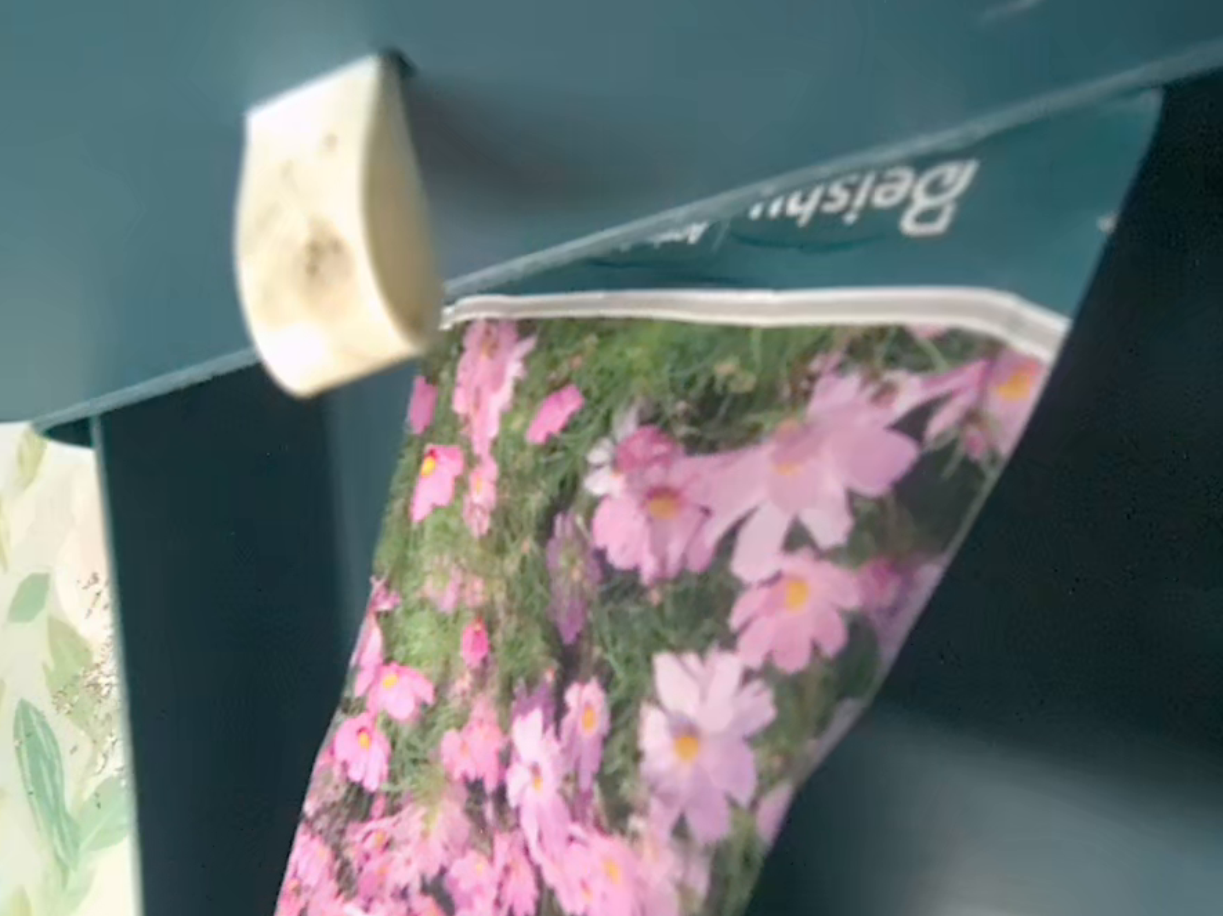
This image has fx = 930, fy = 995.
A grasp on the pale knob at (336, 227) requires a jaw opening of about 1.5 centimetres.
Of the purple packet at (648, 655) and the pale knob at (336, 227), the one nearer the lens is the pale knob.
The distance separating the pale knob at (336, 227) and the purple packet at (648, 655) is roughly 4.9 centimetres.
